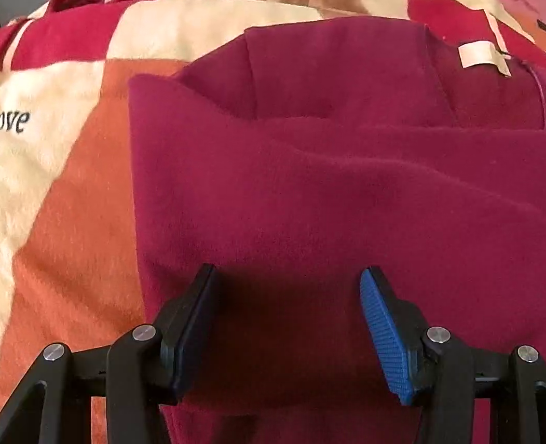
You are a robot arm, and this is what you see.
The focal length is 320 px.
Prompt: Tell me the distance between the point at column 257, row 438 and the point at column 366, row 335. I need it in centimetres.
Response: 5.8

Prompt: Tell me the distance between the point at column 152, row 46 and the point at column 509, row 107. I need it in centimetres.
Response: 23.9

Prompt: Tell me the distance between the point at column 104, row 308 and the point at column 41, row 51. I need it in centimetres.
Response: 21.7

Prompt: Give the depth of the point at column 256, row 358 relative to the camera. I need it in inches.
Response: 4.4

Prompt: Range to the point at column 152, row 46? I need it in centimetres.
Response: 17.2

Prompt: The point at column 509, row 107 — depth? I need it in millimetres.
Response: 159

